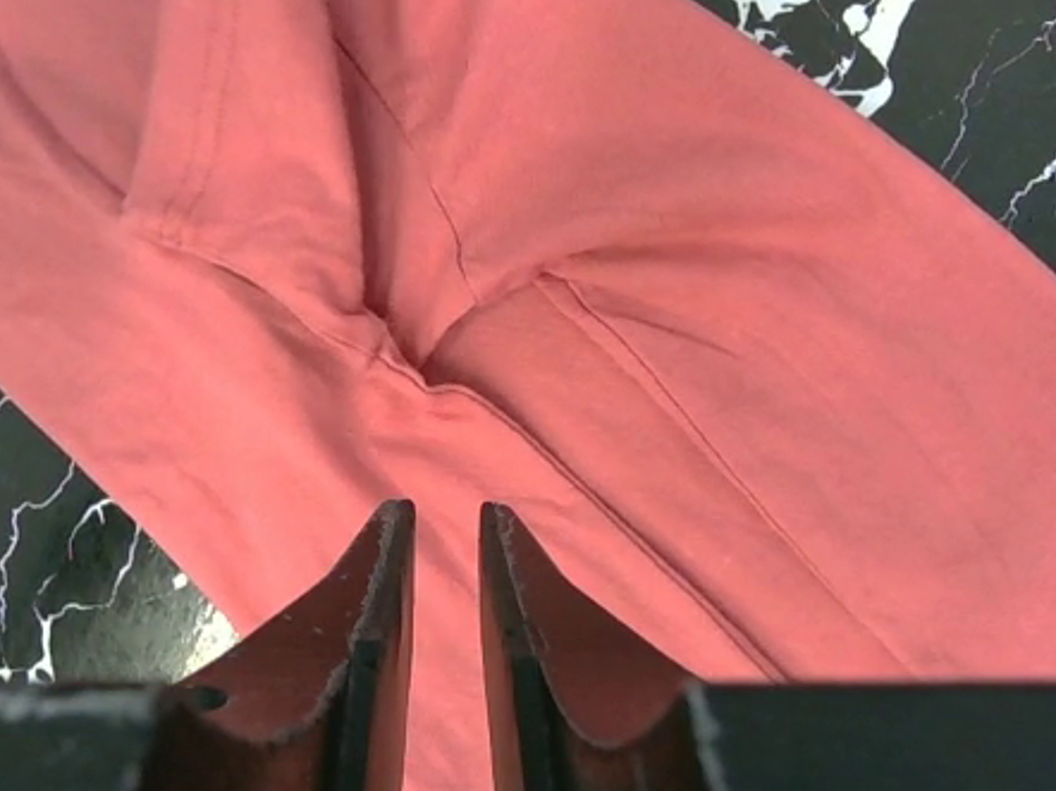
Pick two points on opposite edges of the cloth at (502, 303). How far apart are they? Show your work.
True size ≈ 24.1 cm
Edge pixels: (201, 584), (768, 57)
Size in the image = √((768 − 201)² + (584 − 57)²) = 774 px
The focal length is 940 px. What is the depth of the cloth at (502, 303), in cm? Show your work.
Distance from the camera = focal length × true size / size in the image = 940 × 24.1 / 774 = 29.3 cm
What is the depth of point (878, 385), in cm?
26.9
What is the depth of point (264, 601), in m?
0.313
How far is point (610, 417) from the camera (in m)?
0.287
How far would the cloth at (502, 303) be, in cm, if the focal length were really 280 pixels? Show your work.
Distance from the camera = focal length × true size / size in the image = 280 × 24.1 / 774 = 8.7 cm
